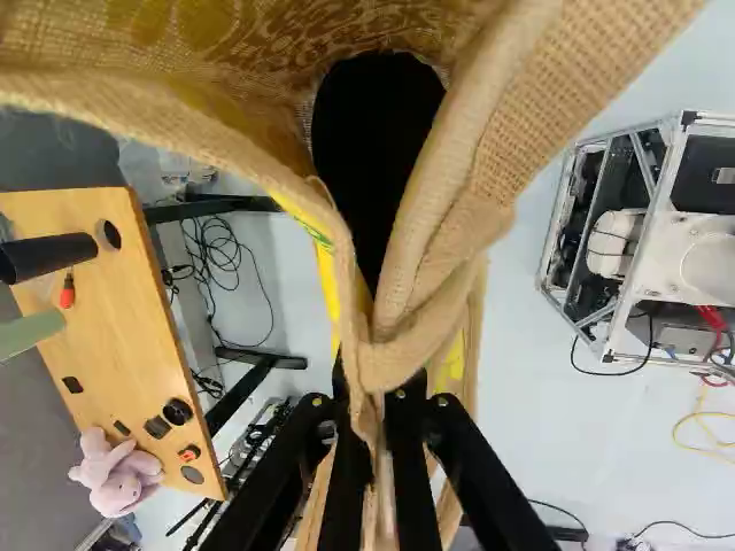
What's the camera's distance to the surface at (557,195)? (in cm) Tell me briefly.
From where the picture was taken, the surface at (557,195) is about 100.0 cm away.
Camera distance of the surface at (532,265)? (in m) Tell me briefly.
The camera is separated from the surface at (532,265) by 1.135 m.
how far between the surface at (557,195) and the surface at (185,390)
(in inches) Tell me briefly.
As the crow flies, the surface at (557,195) to the surface at (185,390) is 55.0 in.
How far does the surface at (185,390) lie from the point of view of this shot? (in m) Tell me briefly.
The distance between the lens and the surface at (185,390) is 0.796 m.
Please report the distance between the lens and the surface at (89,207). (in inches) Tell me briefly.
The camera sees the surface at (89,207) at a depth of 25.0 in.
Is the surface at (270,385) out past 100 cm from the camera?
Yes
